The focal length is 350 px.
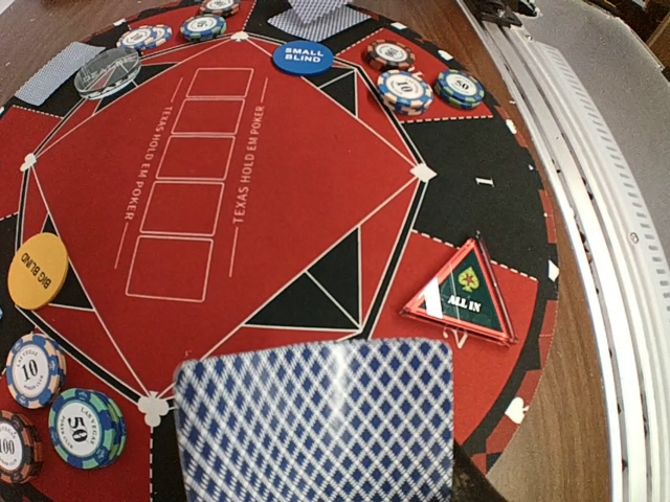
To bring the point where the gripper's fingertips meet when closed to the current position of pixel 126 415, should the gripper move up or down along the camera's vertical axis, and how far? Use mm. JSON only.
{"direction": "down", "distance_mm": 22}

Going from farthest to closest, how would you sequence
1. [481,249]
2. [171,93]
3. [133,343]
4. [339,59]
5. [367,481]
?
[339,59], [171,93], [481,249], [133,343], [367,481]

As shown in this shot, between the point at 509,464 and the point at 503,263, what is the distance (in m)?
0.118

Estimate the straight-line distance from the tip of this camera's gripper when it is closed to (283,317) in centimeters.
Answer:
8.7

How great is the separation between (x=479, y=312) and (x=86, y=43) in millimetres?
419

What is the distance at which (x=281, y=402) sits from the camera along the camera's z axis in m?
0.060

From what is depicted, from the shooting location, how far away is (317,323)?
17.1cm

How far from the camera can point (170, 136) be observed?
0.669ft

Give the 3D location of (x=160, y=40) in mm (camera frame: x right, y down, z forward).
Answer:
(-163, -197, 242)

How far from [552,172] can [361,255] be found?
0.180 metres

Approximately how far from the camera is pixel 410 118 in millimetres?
236

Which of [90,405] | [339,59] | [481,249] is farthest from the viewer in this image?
[339,59]

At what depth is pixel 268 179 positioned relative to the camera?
0.655 feet

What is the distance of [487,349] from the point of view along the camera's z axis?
17.7cm

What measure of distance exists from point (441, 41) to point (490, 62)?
2.11 inches

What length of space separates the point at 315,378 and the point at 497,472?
0.507ft

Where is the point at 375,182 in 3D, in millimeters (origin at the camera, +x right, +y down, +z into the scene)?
(19, -48, 209)

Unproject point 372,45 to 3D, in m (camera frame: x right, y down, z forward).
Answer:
(0.023, -0.180, 0.256)

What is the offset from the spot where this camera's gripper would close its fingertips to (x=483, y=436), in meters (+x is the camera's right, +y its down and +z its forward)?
(0.071, 0.038, 0.065)

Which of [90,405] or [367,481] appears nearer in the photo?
[367,481]

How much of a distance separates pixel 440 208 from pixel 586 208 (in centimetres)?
13.8

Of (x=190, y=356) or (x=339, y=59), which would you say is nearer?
(x=190, y=356)

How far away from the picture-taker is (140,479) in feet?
0.418

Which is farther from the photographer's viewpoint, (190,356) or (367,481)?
(190,356)

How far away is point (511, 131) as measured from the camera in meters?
0.250

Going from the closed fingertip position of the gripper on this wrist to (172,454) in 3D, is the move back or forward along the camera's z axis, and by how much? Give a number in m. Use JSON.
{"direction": "forward", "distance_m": 0.042}

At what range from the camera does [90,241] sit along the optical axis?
0.169m
